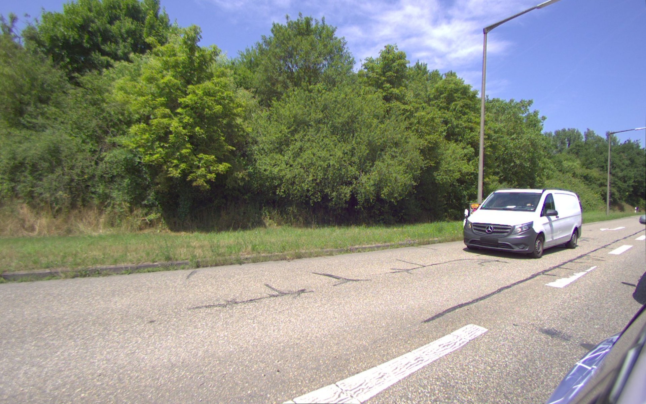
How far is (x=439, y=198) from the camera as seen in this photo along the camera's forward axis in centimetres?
2092

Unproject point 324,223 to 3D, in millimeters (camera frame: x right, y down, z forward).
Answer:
(277, 1198, 16472)

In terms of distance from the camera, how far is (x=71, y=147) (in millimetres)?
12425

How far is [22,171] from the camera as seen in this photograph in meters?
12.0

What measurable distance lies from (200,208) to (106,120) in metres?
5.35

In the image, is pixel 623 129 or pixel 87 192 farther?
pixel 623 129

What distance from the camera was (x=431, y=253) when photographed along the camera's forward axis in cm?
894

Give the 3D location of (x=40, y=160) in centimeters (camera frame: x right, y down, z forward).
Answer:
(-1024, -135, 1230)

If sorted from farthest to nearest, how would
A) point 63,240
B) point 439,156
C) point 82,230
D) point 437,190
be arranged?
1. point 437,190
2. point 439,156
3. point 82,230
4. point 63,240

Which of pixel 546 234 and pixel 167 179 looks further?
pixel 167 179

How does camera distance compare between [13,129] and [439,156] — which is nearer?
[13,129]

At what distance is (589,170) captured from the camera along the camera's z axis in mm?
54352

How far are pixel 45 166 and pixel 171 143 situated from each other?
4.52 meters

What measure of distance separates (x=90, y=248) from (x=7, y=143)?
7.76 m

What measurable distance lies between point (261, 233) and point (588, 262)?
8767 mm

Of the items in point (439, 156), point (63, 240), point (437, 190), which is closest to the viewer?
point (63, 240)

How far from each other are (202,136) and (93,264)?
6994 mm

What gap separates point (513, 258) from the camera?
8.41 metres

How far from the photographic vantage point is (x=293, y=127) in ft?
48.0

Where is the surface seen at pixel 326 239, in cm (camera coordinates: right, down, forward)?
(24, 117, 989)

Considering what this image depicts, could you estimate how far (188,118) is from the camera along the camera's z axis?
11208 millimetres

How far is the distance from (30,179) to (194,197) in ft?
18.4

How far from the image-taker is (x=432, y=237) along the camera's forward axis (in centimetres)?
1118
